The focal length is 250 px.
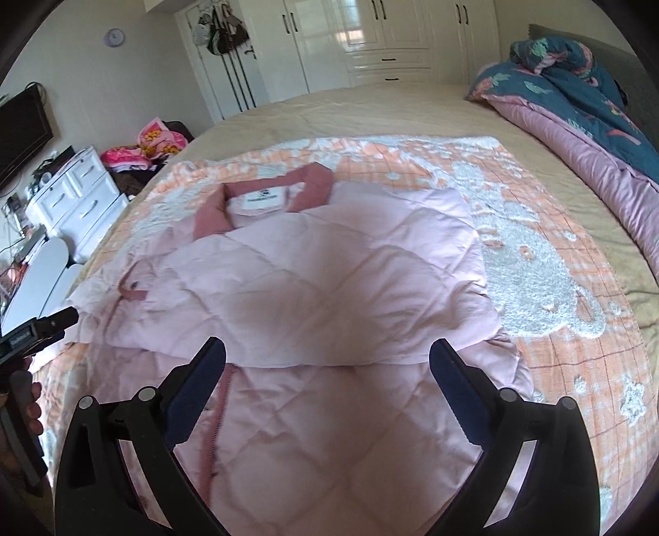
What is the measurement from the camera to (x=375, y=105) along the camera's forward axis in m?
0.804

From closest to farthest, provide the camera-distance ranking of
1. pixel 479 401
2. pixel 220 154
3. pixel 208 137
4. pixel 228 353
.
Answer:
1. pixel 479 401
2. pixel 228 353
3. pixel 220 154
4. pixel 208 137

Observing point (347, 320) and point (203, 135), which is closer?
point (347, 320)

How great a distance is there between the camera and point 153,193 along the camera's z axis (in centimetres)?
60.0

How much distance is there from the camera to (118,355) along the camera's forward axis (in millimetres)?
231

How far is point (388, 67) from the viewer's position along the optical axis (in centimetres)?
172.8

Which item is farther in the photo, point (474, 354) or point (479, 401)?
point (474, 354)

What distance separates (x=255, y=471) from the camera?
140 mm

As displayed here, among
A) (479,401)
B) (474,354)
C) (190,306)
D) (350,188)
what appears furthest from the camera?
(350,188)

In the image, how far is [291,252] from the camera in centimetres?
24.8

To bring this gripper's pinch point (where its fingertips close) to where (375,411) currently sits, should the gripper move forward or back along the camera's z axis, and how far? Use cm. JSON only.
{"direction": "forward", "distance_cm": 3.3}

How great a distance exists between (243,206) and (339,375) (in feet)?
1.025

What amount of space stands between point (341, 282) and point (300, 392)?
0.099 meters

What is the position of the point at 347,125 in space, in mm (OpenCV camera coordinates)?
(57, -429, 659)

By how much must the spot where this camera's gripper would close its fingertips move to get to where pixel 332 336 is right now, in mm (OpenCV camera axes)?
(2, 15, 64)

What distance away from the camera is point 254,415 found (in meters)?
0.175

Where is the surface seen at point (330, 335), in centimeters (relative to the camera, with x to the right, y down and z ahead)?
(0.2, 5.1, 19.4)

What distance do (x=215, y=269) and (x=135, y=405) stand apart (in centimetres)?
21.5

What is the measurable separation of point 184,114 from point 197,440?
3124 millimetres

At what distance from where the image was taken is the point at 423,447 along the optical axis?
0.436 feet

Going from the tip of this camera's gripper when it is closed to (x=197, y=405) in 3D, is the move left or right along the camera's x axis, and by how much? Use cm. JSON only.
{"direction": "left", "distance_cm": 4.9}

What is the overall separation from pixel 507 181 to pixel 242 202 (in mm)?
468

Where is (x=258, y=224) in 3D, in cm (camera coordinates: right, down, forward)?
(-8.1, -5.4, 28.6)

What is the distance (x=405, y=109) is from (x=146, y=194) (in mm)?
938

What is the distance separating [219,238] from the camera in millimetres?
292

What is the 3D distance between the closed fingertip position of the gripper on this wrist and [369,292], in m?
0.086
